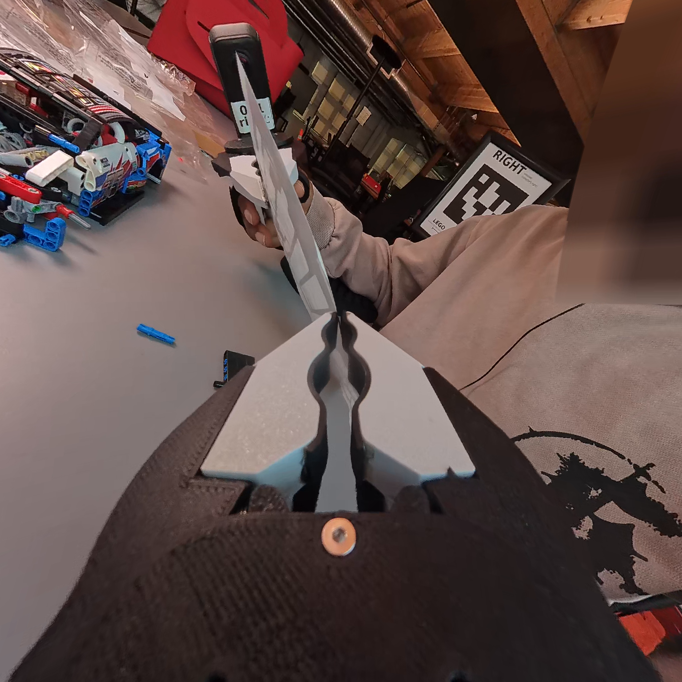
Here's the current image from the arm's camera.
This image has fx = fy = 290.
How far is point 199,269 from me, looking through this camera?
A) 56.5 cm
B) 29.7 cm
B
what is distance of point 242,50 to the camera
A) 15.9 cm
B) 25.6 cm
B
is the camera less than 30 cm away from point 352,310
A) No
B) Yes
A
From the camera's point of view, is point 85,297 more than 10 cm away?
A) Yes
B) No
A
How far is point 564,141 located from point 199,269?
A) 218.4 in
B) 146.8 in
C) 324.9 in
A
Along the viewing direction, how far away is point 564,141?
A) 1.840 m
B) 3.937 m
B
